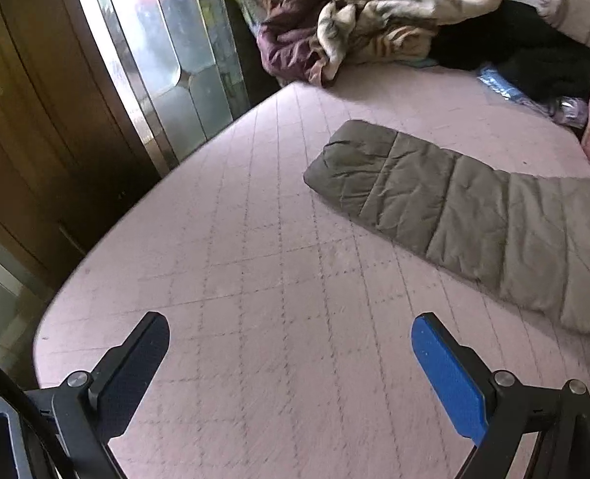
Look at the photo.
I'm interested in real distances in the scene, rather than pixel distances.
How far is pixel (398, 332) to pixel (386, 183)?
14.4 cm.
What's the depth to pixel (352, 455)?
16.2 cm.
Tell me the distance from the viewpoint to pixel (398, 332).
21.3 cm.
